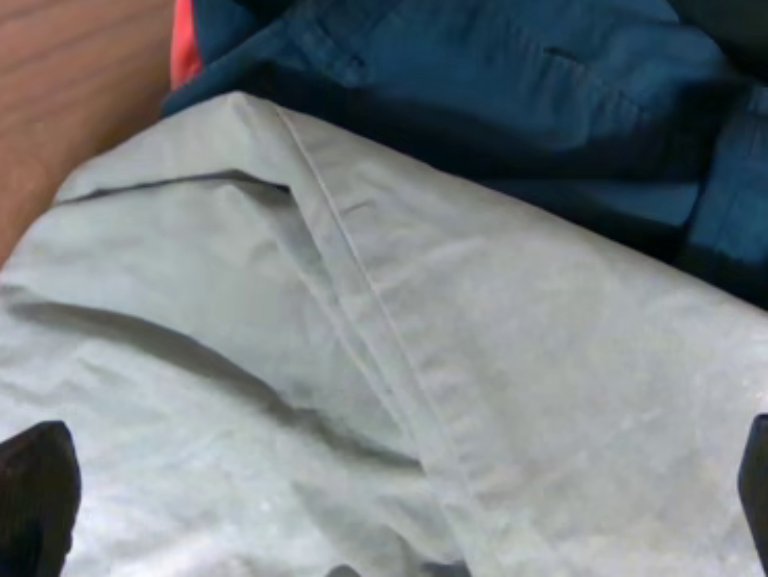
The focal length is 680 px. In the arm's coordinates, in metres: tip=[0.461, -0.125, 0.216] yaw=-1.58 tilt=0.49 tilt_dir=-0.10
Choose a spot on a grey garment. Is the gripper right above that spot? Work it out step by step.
Grey garment: at (406, 400)
Where the gripper would land: (388, 359)
Offset right in the picture ≈ 0.006 m
Offset up in the picture ≈ -0.013 m
Picture right, in the arm's axes = (cos(yaw), sin(yaw)) = (cos(-1.58), sin(-1.58)) = (-0.009, -1.000)
Picture up, in the arm's axes = (-sin(yaw), cos(yaw)) = (1.000, -0.009)
Move = offset right × picture right + offset up × picture up = 0.006 × (-0.009, -1.000) + (-0.013) × (1.000, -0.009) = (-0.013, -0.006) m
New position = tip + move = (0.461, -0.125) + (-0.013, -0.006) = (0.448, -0.131) m
Distance to move = √((-0.013)² + (-0.006)²) = 0.014 m
Lined up (within 0.02 m)? 0.014 < 0.02, so yes
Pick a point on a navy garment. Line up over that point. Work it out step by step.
Navy garment: at (413, 11)
Where the gripper would land: (388, 359)
Offset right in the picture ≈ 0.010 m
Offset up in the picture ≈ 0.131 m
Picture right, in the arm's axes = (cos(yaw), sin(yaw)) = (cos(-1.58), sin(-1.58)) = (-0.009, -1.000)
Picture up, in the arm's axes = (-sin(yaw), cos(yaw)) = (1.000, -0.009)
Move = offset right × picture right + offset up × picture up = 0.010 × (-0.009, -1.000) + 0.131 × (1.000, -0.009) = (0.131, -0.011) m
New position = tip + move = (0.461, -0.125) + (0.131, -0.011) = (0.592, -0.136) m
Distance to move = √(0.131² + (-0.011)²) = 0.131 m
Lined up to begin with (within 0.02 m)? 0.131 ≥ 0.02, so no
